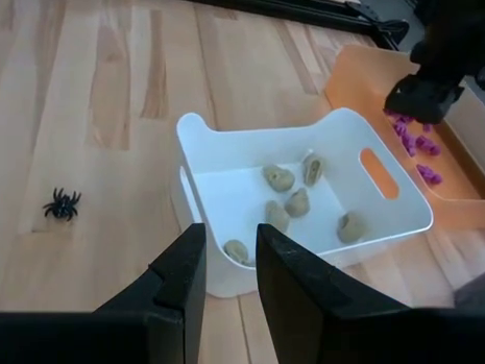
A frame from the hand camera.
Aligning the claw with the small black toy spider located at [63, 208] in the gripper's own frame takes 131 millimetres to the left and 62 millimetres down.
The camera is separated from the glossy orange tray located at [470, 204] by 327 millimetres.
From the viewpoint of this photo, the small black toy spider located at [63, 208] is 287 millimetres away.
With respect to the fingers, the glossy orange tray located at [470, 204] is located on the right.
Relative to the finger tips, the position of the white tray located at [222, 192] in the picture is higher.
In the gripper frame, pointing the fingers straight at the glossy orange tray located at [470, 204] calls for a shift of 246 millimetres to the right and 76 millimetres down.
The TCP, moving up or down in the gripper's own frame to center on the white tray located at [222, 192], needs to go 67 millimetres down.
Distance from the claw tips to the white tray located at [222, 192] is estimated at 224 millimetres.
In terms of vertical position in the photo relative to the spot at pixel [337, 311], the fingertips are further up.
